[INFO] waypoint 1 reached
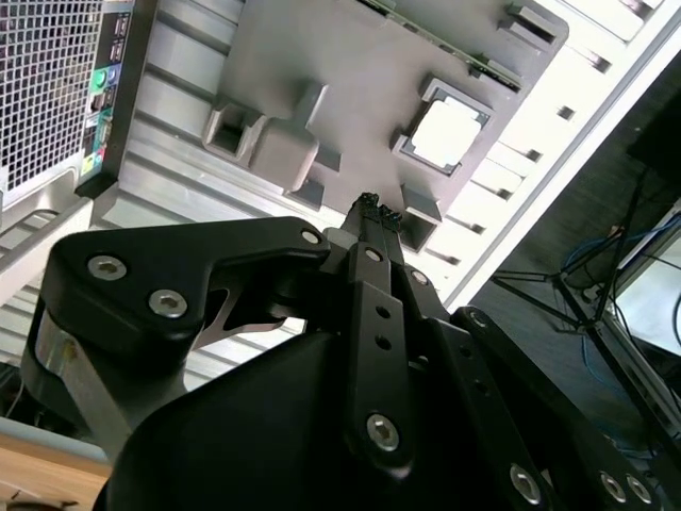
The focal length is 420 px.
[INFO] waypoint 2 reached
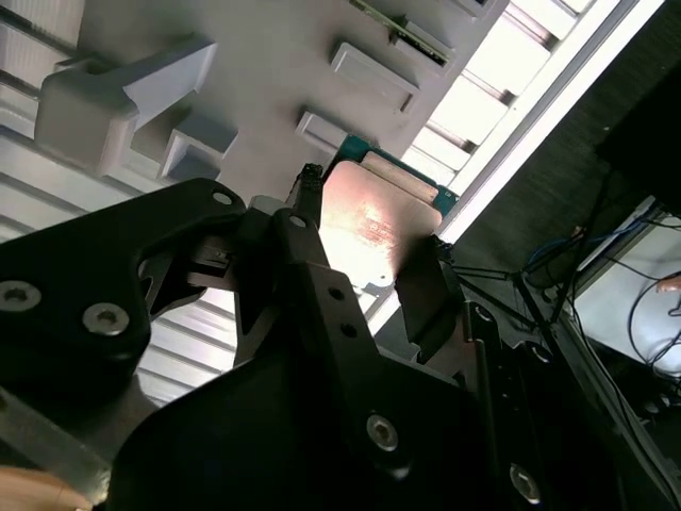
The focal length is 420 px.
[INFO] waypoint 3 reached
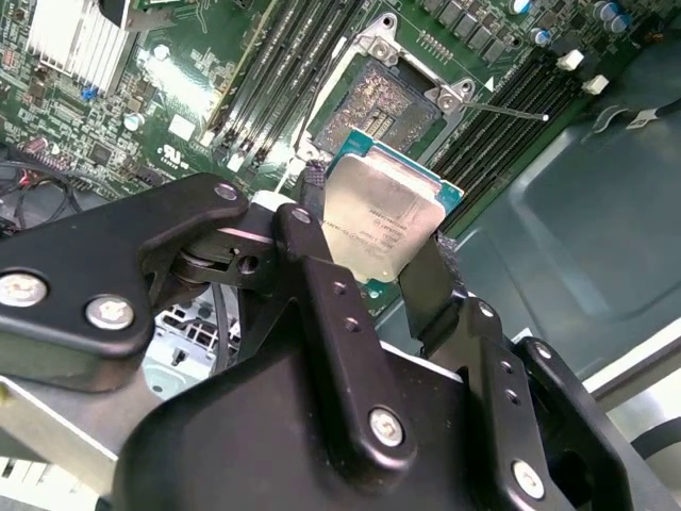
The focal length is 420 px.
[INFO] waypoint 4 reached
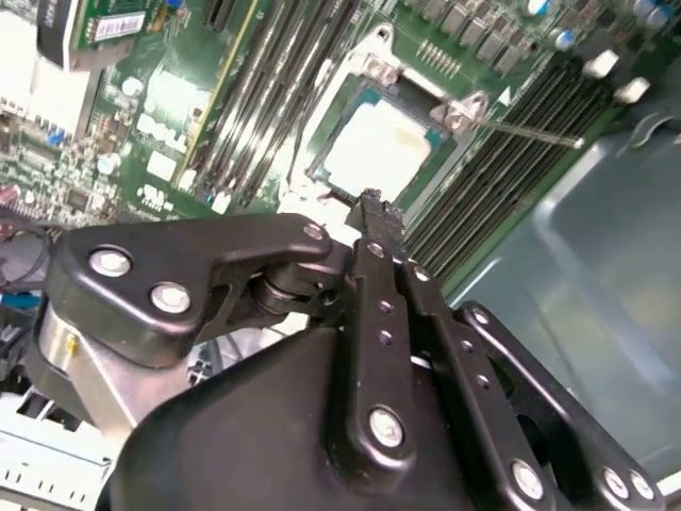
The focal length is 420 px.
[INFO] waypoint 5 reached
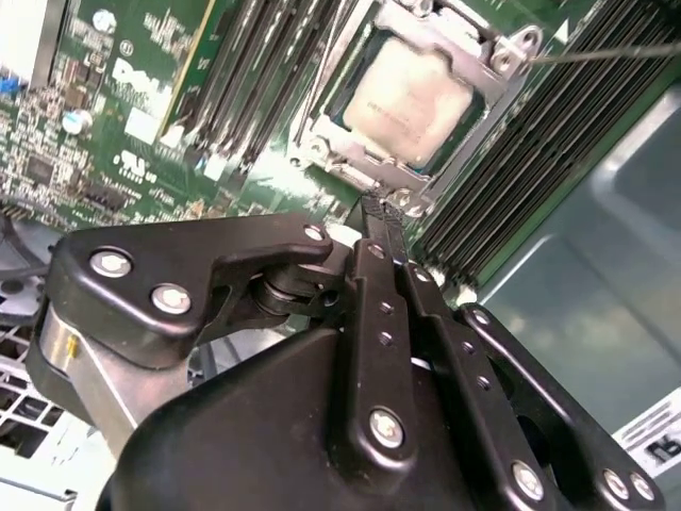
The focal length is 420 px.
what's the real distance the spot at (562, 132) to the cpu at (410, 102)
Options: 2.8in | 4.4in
2.8in

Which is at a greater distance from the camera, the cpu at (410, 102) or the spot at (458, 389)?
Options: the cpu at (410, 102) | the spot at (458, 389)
the cpu at (410, 102)

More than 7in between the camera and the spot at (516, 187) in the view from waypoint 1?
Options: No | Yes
Yes

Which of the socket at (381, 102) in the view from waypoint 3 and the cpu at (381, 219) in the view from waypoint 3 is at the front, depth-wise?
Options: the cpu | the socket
the cpu

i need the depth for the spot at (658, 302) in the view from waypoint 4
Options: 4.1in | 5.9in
5.9in

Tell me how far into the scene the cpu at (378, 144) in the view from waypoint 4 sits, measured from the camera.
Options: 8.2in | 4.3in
8.2in

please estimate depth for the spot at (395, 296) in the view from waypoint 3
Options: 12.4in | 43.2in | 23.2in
12.4in

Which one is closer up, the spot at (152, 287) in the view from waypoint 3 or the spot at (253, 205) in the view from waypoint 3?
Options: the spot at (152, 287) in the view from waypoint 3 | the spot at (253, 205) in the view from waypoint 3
the spot at (152, 287) in the view from waypoint 3

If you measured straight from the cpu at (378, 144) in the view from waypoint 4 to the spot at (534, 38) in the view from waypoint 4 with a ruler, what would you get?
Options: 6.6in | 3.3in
3.3in

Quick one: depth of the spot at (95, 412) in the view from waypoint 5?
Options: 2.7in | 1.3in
2.7in

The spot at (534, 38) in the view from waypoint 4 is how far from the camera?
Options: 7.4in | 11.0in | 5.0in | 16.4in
7.4in

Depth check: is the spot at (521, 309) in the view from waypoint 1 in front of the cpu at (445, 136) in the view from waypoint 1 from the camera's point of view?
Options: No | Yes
No

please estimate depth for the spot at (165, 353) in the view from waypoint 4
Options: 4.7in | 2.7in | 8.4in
2.7in

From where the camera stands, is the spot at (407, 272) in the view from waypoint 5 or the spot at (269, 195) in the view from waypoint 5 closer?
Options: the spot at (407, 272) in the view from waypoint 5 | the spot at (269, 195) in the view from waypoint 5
the spot at (407, 272) in the view from waypoint 5

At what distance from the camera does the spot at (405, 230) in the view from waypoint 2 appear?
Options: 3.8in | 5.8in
5.8in

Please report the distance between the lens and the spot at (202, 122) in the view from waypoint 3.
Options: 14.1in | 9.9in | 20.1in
9.9in

